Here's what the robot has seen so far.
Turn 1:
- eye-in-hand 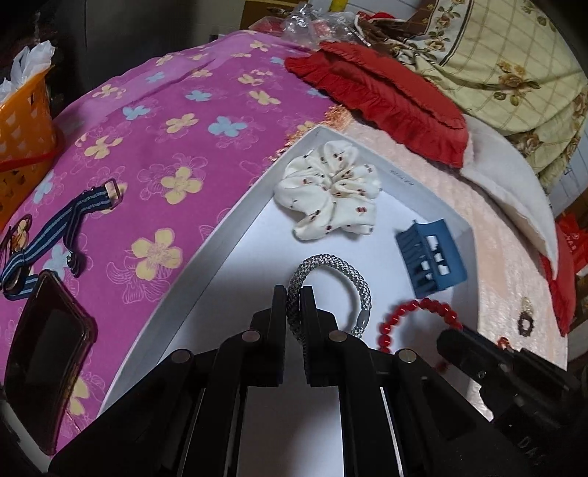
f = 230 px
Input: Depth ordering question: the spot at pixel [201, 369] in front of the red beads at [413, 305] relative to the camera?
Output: yes
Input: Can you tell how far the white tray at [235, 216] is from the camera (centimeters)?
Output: 13.6 centimetres
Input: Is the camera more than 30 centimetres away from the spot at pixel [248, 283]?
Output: no
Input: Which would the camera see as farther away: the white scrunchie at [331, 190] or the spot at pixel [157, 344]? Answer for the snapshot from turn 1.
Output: the white scrunchie at [331, 190]
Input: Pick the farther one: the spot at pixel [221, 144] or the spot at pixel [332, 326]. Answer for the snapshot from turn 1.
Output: the spot at pixel [221, 144]
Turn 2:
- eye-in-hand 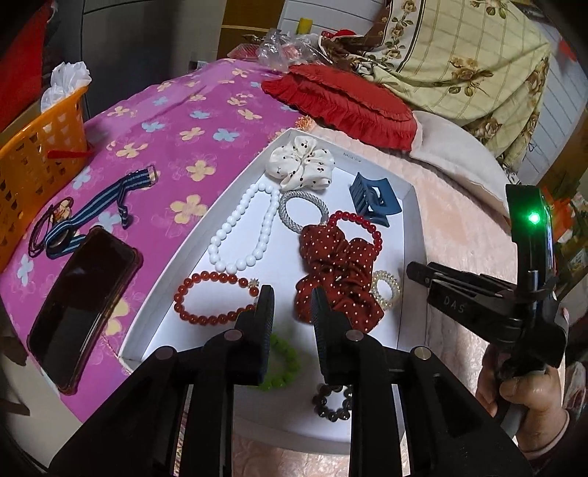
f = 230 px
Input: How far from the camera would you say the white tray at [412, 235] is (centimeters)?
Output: 25.4 centimetres
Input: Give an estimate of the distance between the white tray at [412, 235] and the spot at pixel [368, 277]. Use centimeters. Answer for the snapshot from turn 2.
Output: 11.1 centimetres
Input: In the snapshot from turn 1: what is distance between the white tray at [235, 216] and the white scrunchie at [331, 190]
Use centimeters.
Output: 7.1 centimetres
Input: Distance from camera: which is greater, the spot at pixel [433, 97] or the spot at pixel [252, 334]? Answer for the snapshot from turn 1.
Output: the spot at pixel [433, 97]
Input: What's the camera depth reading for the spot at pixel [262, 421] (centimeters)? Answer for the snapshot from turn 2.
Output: 12.5 centimetres
